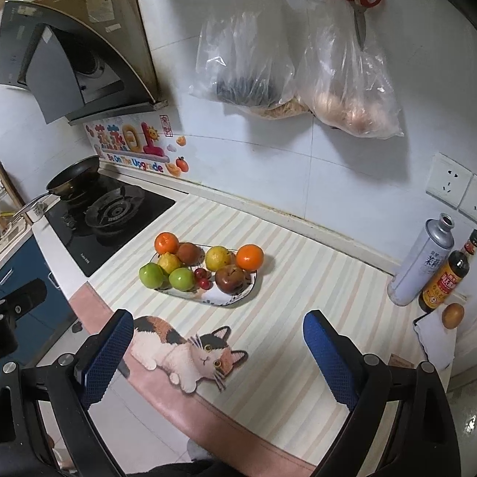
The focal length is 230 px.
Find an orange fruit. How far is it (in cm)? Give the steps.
Pixel: (250, 255)
Endpoints: (237, 251), (262, 263)
Size in pixels = √((262 - 237)² + (263 - 251)²) = 28 px
True size ≈ 6.0 cm
Depth = focal length × true size / size in pixels = 230 × 6.0 / 28 = 49.3 cm
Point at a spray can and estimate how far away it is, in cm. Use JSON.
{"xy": [411, 270], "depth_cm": 34.0}
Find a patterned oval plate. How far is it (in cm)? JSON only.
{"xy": [215, 297], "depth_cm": 50.1}
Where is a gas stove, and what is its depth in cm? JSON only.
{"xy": [93, 222], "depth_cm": 73.6}
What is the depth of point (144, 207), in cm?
80.0
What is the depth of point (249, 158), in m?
0.552
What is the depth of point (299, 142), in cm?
43.1
